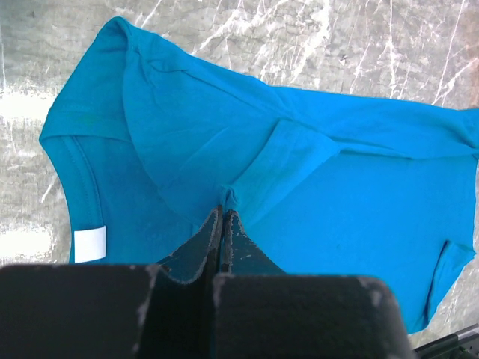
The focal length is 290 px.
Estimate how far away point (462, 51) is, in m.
0.449
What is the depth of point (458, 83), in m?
0.454
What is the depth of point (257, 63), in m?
0.286
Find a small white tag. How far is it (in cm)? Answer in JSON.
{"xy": [90, 244], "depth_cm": 22.4}
